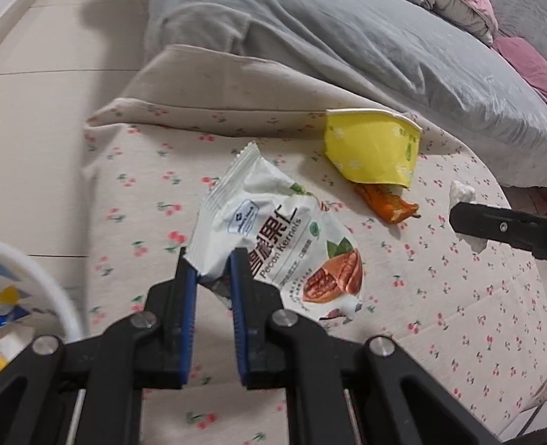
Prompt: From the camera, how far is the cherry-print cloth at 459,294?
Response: Looks like 0.296 m.

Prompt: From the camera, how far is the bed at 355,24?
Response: Looks like 0.297 m.

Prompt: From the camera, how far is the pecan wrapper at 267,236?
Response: Looks like 0.146 m.

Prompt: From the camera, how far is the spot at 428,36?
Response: Looks like 0.522 m.

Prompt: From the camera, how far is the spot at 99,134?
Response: Looks like 0.257 m.

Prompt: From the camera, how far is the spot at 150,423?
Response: Looks like 0.151 m.

